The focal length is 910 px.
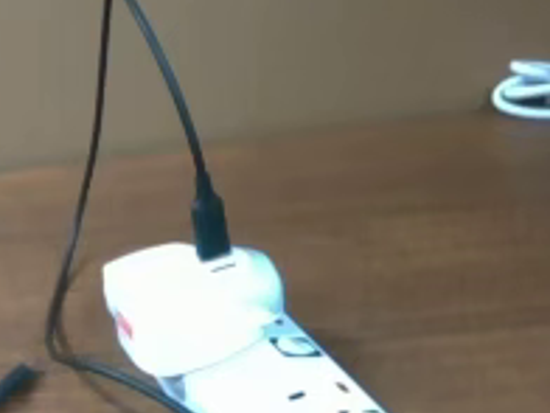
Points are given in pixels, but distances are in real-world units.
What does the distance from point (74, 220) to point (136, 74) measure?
4.79 inches

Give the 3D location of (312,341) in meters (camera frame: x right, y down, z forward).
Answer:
(0.015, 0.057, 0.397)

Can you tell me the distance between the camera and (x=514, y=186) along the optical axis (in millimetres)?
564

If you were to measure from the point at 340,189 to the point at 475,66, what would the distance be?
0.165 m

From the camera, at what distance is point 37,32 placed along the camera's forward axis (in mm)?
581

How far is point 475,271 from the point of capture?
1.589 feet

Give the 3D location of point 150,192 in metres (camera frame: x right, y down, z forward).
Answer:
(-0.081, -0.009, 0.576)

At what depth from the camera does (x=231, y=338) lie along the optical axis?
374mm

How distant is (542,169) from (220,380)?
304mm

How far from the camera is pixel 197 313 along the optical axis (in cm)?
36.1

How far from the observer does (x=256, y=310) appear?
379 mm

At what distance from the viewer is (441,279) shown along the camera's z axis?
0.477 m

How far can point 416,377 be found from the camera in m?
0.408

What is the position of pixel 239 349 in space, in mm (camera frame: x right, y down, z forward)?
(-16, 58, 378)

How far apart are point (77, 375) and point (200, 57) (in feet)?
0.895

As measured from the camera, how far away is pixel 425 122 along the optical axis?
2.157 feet

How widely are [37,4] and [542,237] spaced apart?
0.337m
